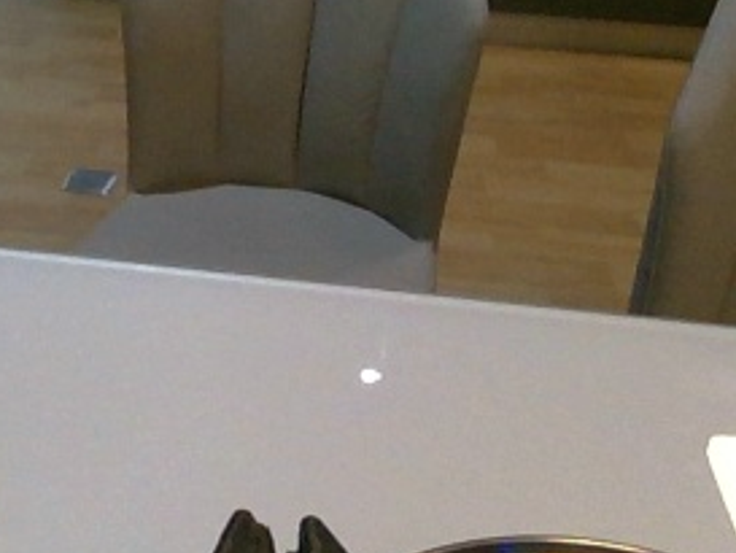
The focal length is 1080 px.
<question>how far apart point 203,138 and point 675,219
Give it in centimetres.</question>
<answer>60.7cm.</answer>
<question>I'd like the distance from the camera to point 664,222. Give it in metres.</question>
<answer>1.111m.</answer>
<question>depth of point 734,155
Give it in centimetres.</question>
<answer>109.2cm.</answer>
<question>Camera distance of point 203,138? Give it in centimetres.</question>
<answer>141.2cm.</answer>
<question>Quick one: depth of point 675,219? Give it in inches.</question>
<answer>43.5in.</answer>
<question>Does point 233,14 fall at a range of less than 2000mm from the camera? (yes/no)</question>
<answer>Yes.</answer>
